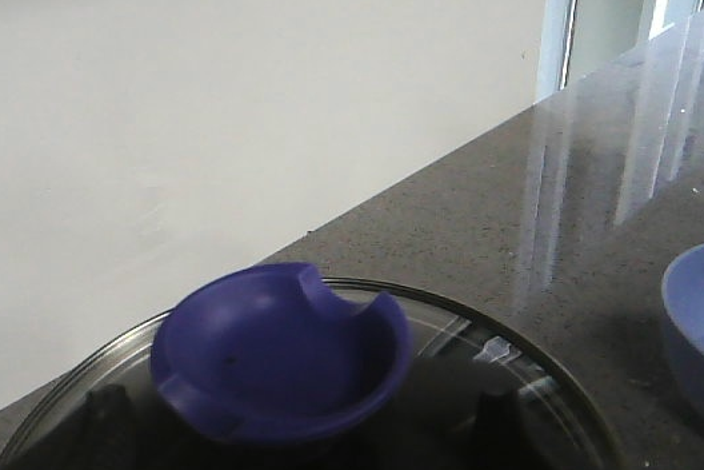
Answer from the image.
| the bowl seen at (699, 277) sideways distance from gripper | Right 22.5 centimeters. |
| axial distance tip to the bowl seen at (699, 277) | 24.5 centimeters. |
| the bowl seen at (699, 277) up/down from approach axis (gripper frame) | Down 7.5 centimeters. |
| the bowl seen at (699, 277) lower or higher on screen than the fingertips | Higher. |
